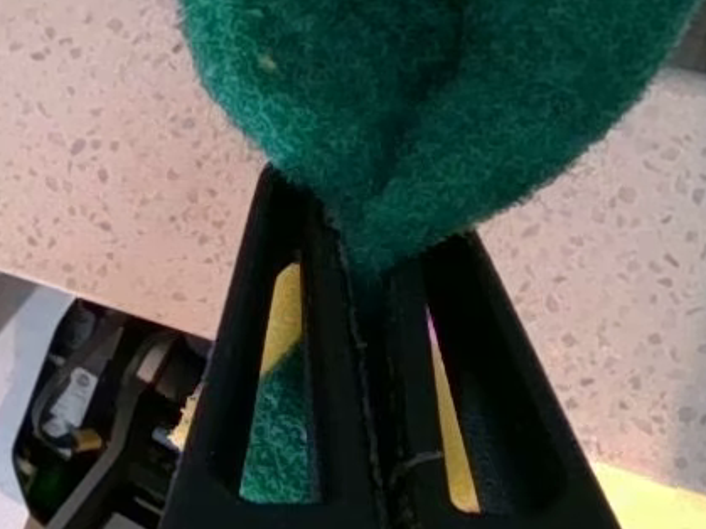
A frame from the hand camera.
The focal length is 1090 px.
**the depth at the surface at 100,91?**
approx. 0.302 m

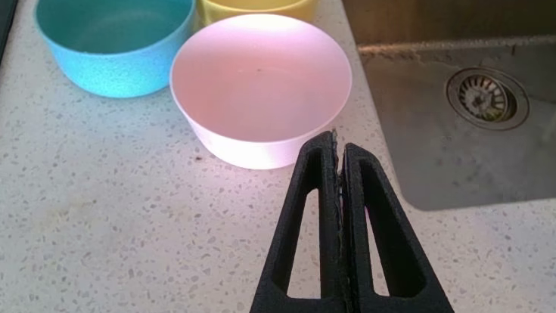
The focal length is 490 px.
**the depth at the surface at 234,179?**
approx. 0.338 m

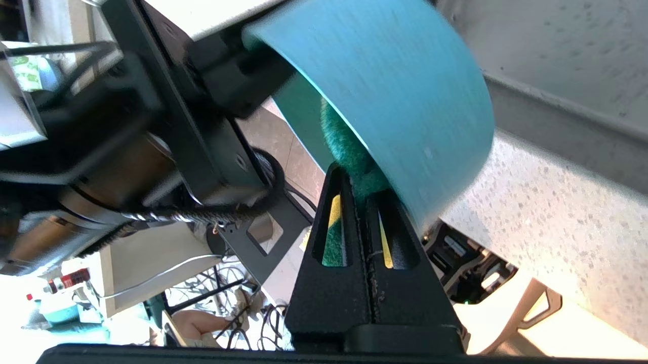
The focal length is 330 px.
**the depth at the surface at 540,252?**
approx. 0.283 m

